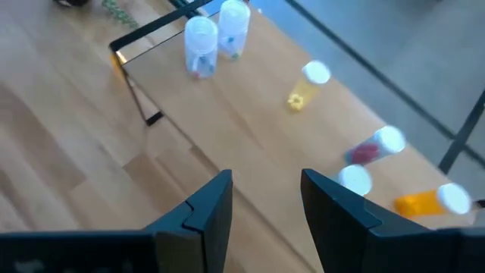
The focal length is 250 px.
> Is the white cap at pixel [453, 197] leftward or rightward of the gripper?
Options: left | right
right
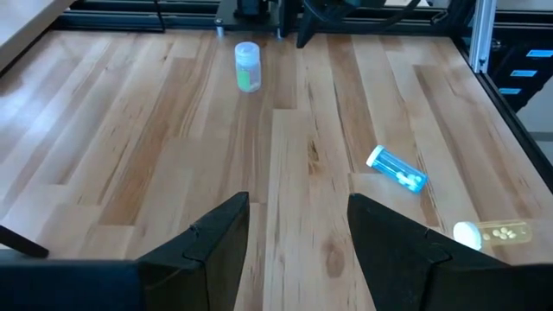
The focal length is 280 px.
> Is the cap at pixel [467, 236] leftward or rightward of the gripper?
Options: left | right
right
